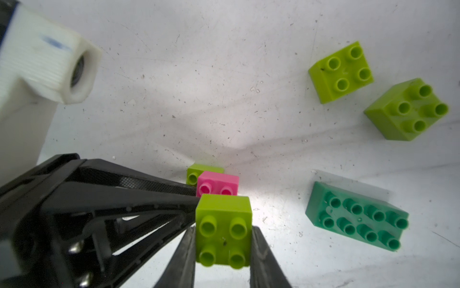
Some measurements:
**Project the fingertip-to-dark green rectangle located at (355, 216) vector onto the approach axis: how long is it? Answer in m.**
The dark green rectangle located at (355, 216) is 0.028 m ahead.

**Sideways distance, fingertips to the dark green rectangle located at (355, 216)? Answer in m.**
Estimate: 0.103 m to the right.

